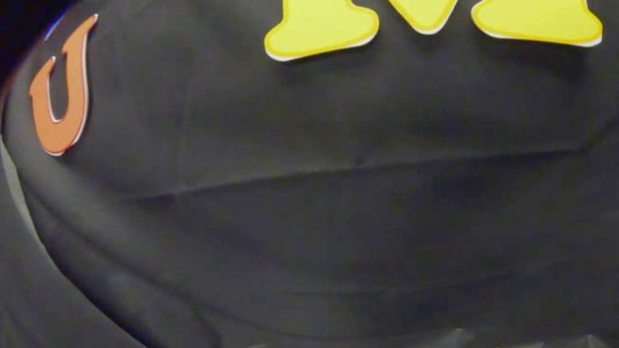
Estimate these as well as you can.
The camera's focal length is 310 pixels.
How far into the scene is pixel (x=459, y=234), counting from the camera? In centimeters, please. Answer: 42.8 cm
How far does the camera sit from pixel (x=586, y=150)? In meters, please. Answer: 0.292 m
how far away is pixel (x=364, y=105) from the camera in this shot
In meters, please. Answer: 0.335 m
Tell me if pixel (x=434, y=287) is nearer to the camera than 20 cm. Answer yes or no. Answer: No
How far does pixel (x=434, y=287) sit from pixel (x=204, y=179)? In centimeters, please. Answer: 48.7 cm
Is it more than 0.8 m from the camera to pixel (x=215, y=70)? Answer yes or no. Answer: No
